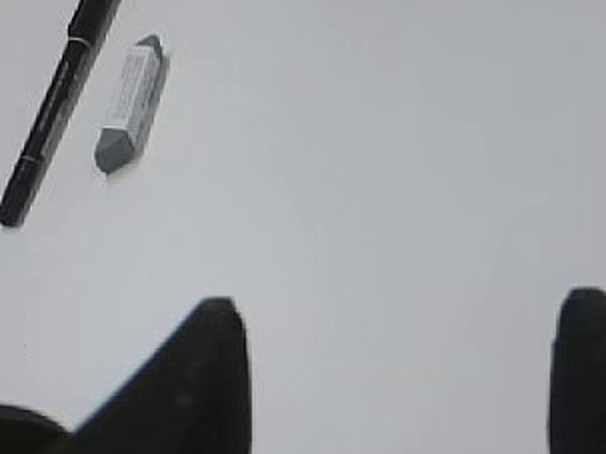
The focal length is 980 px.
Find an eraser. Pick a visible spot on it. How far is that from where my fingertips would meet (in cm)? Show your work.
Where the fingertips would meet: pixel (404, 371), depth ≈ 12.1 cm
Eraser: pixel (123, 137), depth ≈ 39.1 cm
Ahead = object depth - fingertip depth = 39.1 - 12.1 = 27.0 cm
Right of the fingertips ≈ -11.4 cm
Down from the fingertips ≈ -3.7 cm
Distance = sqrt(ahead^2 + right^2 + down^2) = sqrt(27.0^2 + (-11.4)^2 + (-3.7)^2) = 29.5 cm
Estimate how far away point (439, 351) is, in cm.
35.5
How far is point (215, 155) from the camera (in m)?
0.404
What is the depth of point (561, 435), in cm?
11.5
